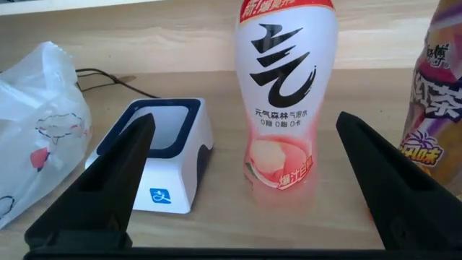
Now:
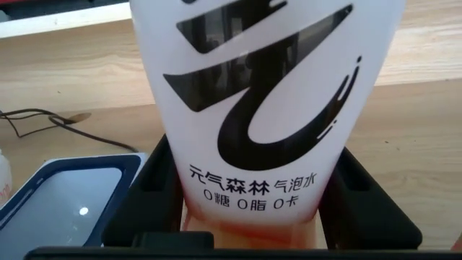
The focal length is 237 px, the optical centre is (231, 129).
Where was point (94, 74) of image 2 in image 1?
[141, 43]
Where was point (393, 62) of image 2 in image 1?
[398, 47]
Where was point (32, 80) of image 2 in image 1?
[89, 45]
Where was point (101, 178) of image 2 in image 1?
[174, 111]
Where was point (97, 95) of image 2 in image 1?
[142, 61]
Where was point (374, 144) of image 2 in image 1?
[368, 110]
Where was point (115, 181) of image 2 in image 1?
[185, 113]
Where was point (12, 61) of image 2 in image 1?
[75, 27]
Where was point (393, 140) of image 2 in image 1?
[383, 109]
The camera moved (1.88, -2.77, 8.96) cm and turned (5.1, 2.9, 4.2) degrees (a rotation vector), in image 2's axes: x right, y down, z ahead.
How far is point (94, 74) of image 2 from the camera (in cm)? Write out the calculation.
In image 1: (141, 43)
Lens distortion: small
With the camera's turn undone = (141, 43) rotated by (-5.1, -2.9, -4.2) degrees = (124, 72)
Shift in x = 124 − 94 = 30 px
Pixels from centre = 124 − 231 = -107 px
Depth = (focal length × move right − pixels from centre × move ahead) ÷ shift = (237 × 1.88 − (-107) × 8.96) ÷ 30 = (445.56 − (-958.72)) ÷ 30 = 1404.28 ÷ 30 = 46.8 cm
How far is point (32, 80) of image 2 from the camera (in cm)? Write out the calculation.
In image 1: (89, 45)
Lens distortion: small
With the camera's turn undone = (89, 45) rotated by (-5.1, -2.9, -4.2) degrees = (71, 77)
Shift in x = 71 − 32 = 39 px
Pixels from centre = 71 − 231 = -160 px
Depth = (focal length × move right − pixels from centre × move ahead) ÷ shift = (237 × 1.88 − (-160) × 8.96) ÷ 39 = (445.56 − (-1433.6)) ÷ 39 = 1879.16 ÷ 39 = 48.2 cm
